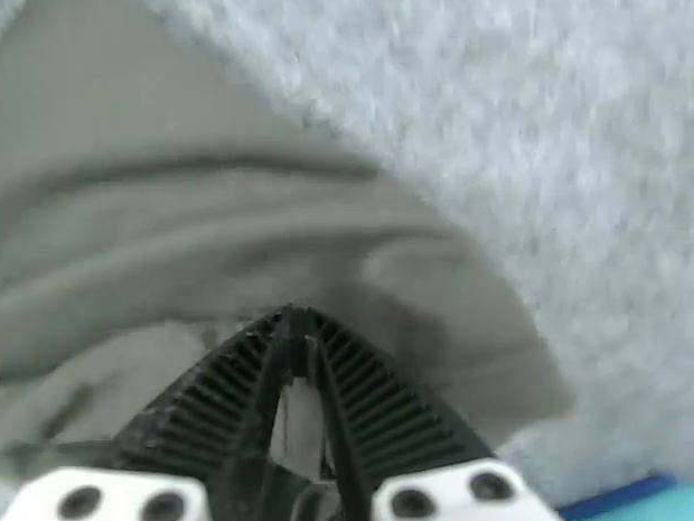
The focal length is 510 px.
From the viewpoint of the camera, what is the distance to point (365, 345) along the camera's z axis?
0.386ft

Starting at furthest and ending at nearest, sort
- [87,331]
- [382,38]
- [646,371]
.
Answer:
[646,371]
[87,331]
[382,38]

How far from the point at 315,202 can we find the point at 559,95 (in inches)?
3.05

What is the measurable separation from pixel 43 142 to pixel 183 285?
5.6 cm

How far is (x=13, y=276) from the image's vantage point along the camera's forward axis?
15.7 cm

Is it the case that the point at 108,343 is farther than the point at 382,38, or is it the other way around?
the point at 108,343

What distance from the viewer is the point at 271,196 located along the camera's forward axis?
15.1 centimetres

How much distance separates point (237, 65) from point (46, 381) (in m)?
0.122

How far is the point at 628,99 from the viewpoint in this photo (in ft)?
0.495

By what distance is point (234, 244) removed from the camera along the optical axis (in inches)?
6.07

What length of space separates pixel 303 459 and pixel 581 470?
0.117 meters

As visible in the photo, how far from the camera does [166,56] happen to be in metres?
0.135

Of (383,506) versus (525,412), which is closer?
(383,506)

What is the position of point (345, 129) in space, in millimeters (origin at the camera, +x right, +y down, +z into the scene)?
(-1, -39, 150)

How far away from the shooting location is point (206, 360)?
10.8cm

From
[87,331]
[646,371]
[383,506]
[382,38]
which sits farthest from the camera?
[646,371]

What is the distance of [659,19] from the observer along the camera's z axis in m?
0.142

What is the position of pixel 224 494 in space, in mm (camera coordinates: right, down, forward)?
(-19, 36, 79)

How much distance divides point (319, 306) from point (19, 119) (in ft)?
0.333

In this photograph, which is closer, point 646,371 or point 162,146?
point 162,146

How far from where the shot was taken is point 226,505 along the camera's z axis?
3.12 inches

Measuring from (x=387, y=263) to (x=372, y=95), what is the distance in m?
0.050

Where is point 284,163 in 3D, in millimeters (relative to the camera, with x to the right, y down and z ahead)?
(-18, -28, 147)
